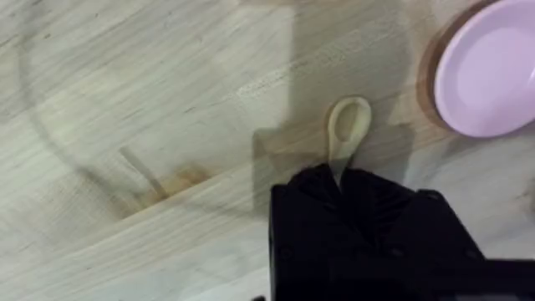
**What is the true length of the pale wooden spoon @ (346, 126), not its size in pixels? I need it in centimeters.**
Estimated 4.6 cm.

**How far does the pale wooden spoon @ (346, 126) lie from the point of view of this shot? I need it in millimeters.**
Around 197 mm.

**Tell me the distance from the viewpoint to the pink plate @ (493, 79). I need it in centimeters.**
That's 18.2 cm.

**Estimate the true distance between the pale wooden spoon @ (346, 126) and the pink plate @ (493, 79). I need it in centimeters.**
It comes to 8.9 cm.

